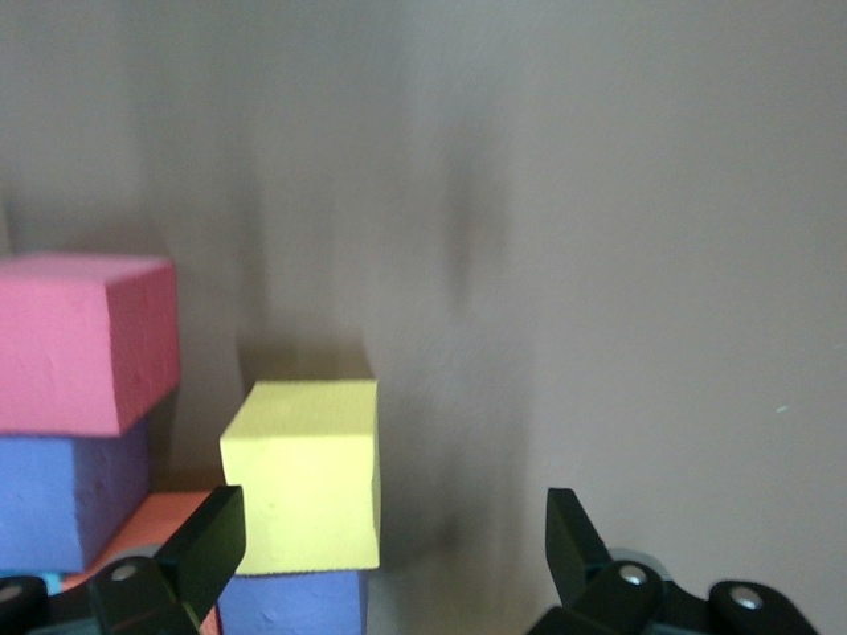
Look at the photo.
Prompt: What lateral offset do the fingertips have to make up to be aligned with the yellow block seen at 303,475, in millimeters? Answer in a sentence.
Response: Compared with the fingertips, the yellow block seen at 303,475 sits off to the side by 34 mm left.

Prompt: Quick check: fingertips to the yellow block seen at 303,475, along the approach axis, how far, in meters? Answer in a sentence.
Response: Depth-wise, along the approach, the yellow block seen at 303,475 lies in front of the fingers by 0.018 m.

